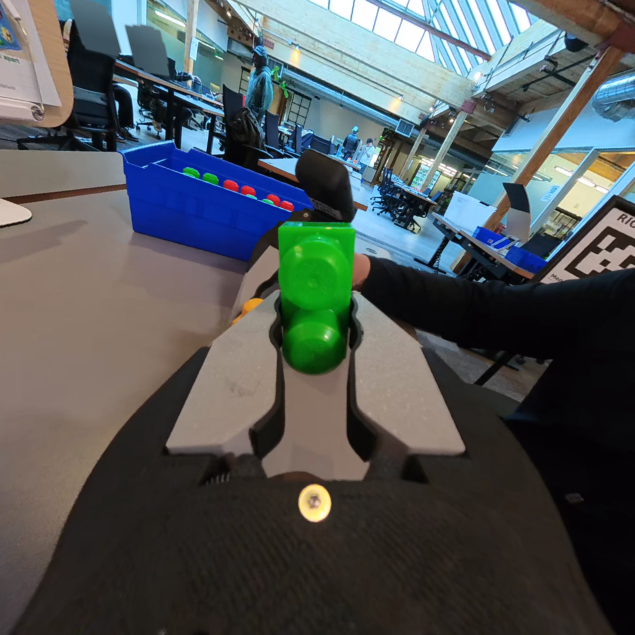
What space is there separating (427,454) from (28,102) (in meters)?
0.444

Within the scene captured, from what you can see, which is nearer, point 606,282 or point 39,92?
point 39,92

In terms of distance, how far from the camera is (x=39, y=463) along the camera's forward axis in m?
0.151

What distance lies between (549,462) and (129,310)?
1.734ft

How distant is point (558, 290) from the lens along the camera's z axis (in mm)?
385

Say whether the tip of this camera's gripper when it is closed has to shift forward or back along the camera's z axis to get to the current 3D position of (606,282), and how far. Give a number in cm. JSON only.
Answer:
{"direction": "forward", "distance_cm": 20.5}

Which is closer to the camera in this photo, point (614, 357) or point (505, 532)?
point (505, 532)

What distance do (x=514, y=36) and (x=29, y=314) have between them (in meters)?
7.277

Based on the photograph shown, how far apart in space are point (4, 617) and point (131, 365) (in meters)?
0.139

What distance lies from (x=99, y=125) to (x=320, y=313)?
11.198ft

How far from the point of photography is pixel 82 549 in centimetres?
4.7

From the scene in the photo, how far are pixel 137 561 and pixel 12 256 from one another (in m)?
0.368

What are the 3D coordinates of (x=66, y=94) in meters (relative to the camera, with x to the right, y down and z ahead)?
(-0.288, -0.256, 0.306)

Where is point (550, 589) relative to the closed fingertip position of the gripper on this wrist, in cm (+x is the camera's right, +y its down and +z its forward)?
(3.8, 5.8, -11.0)

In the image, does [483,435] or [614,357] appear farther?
[614,357]

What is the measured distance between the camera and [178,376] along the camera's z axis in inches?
3.22

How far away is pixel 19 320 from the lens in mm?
214

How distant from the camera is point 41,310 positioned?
22.8cm

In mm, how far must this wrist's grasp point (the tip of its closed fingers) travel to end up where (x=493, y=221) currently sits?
4416

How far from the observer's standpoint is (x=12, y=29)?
245 millimetres

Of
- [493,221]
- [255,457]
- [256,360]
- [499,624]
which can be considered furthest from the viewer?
[493,221]

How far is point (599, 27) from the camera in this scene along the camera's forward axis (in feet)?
9.311

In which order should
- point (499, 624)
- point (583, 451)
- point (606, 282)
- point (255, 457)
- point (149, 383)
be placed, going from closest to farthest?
point (499, 624) < point (255, 457) < point (149, 383) < point (583, 451) < point (606, 282)

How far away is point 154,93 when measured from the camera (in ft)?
12.668

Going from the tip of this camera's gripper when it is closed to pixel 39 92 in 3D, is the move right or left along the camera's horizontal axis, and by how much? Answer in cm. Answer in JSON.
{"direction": "left", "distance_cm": 28.5}

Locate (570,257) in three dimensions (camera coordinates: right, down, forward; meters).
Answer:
(0.782, -0.186, 0.825)

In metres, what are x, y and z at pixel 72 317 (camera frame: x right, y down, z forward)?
(-0.216, 0.000, 0.235)
